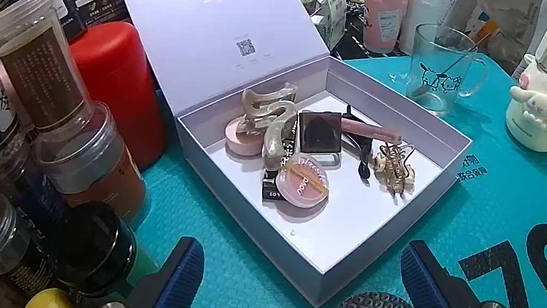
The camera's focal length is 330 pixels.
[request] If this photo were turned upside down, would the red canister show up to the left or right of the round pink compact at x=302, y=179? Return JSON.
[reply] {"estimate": "right"}
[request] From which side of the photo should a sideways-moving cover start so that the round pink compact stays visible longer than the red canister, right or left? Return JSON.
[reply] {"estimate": "left"}
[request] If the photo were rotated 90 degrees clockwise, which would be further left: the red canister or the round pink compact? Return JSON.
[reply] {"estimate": "the round pink compact"}
